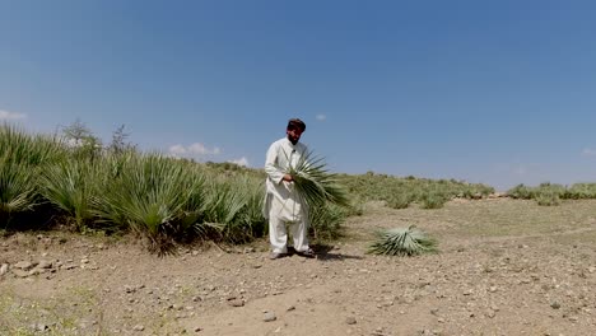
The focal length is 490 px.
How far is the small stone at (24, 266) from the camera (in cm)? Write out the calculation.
Endpoints: (14, 264), (35, 266)
Physical size ≈ 24.5 cm
Apparent size = √((35 - 14)² + (266 - 264)²) = 21 px
Depth = focal length · physical size / apparent size = 490 · 24.5 / 21 = 571.7 cm
